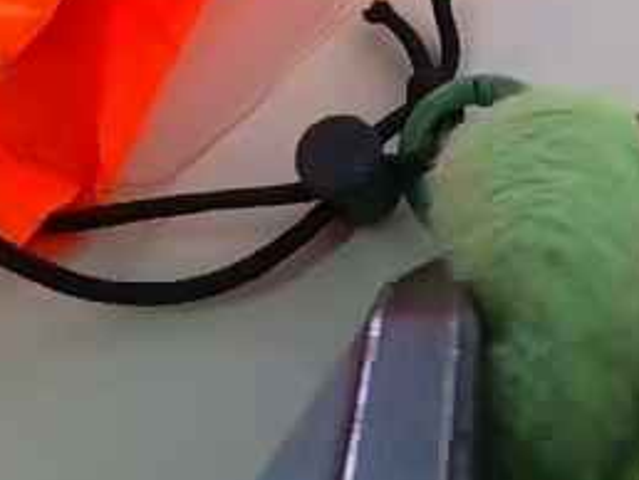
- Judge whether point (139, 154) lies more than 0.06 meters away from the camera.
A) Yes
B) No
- A) Yes
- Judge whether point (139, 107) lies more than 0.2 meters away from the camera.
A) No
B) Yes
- A) No
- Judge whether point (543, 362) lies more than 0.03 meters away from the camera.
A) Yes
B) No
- A) Yes
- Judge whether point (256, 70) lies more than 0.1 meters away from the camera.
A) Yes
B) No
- A) Yes
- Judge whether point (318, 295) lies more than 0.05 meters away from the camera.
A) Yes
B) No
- A) Yes
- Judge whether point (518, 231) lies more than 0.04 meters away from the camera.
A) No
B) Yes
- B) Yes
